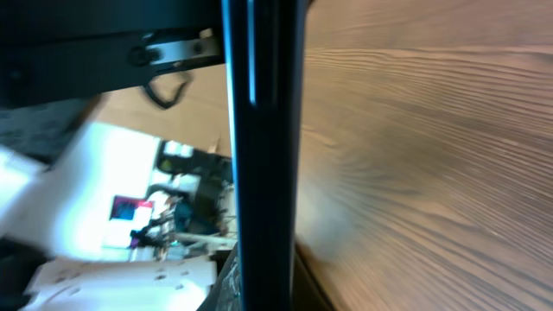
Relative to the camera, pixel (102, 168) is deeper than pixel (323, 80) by 95.6 in.
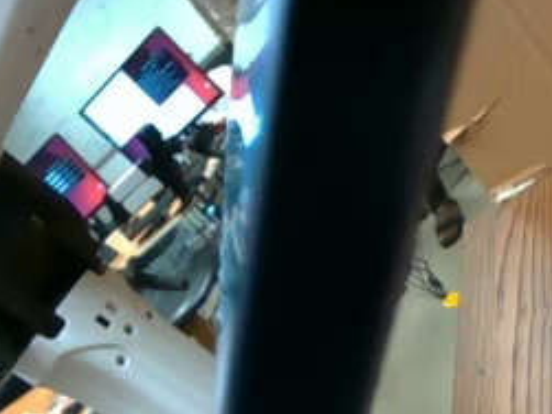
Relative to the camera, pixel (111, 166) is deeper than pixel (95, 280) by 104.0 in.
